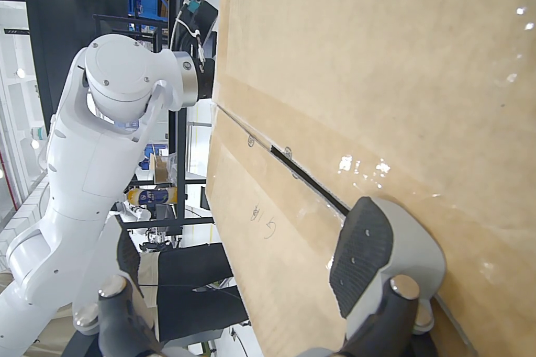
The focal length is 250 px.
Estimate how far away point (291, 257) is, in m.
0.15
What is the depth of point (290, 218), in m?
0.15
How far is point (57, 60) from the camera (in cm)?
63.4
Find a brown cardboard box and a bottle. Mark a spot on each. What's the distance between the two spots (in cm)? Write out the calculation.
Brown cardboard box: pixel (448, 91), depth ≈ 7.2 cm
Bottle: pixel (138, 197), depth ≈ 84.6 cm
Offset across the image ≈ 44.9 cm
Depth offset = 84.6 - 7.2 = 77.4 cm
Distance = √(offset across the image² + depth offset²) = √(44.9² + 77.4²) = 89.5 cm
